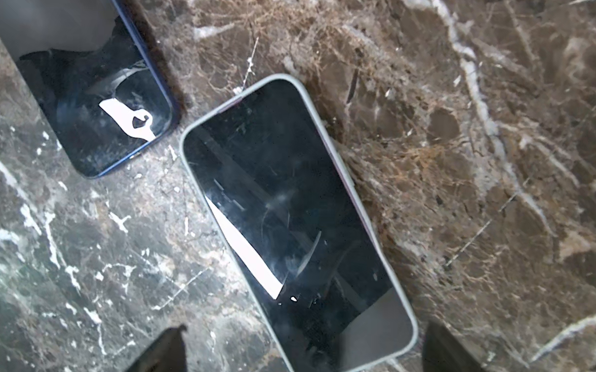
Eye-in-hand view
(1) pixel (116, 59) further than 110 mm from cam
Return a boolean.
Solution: True
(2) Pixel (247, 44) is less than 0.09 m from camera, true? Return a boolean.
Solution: False
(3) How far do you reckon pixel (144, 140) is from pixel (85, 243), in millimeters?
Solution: 76 mm.
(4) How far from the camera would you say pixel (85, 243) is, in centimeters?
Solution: 20.9 cm.
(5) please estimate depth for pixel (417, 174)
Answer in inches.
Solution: 6.7 in.
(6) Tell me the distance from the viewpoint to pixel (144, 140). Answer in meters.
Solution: 0.183 m.
